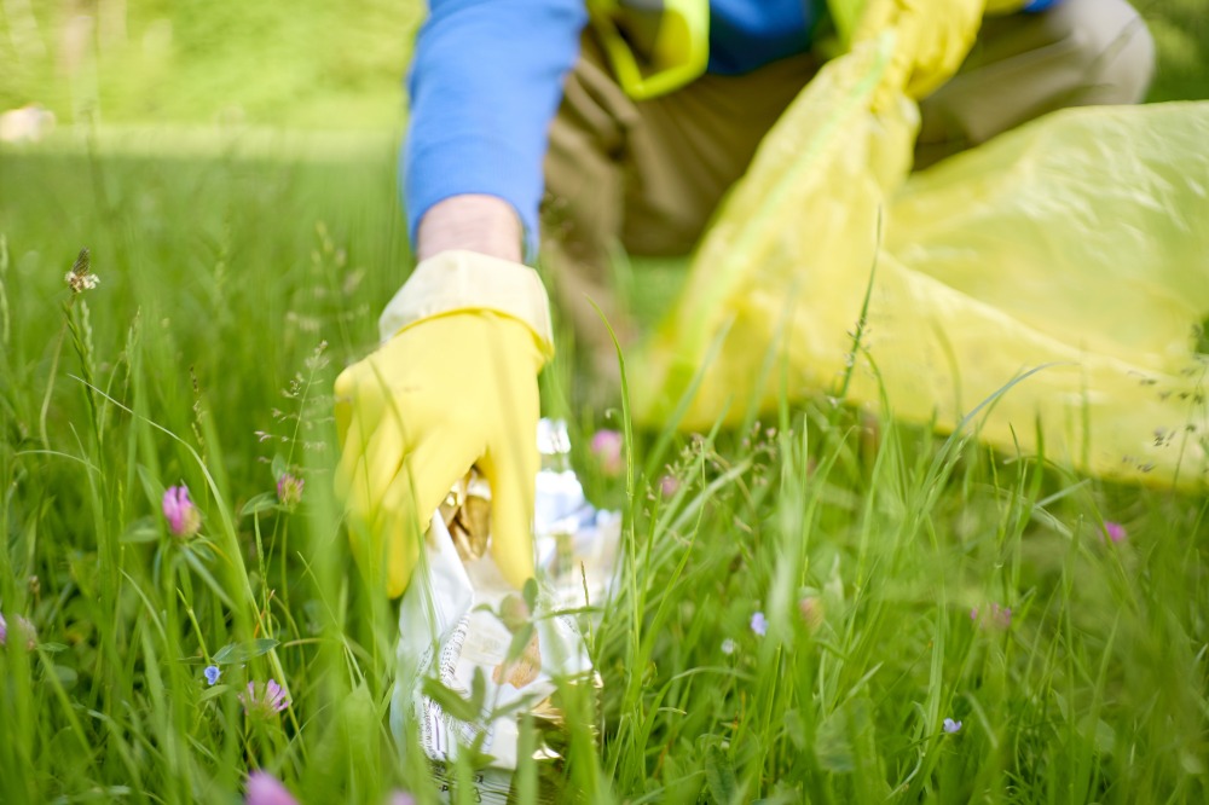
The distance of the yellow rubber glove located at (444, 422) from the crumpled plastic wrapper located at (501, 630) is about 11.7 cm.
The real width of the yellow rubber glove located at (444, 422) is roughly 11.3 cm.
The image puts the yellow rubber glove located at (444, 422) at a depth of 65.6 cm.
The crumpled plastic wrapper has a depth from the camera of 61.4 cm.
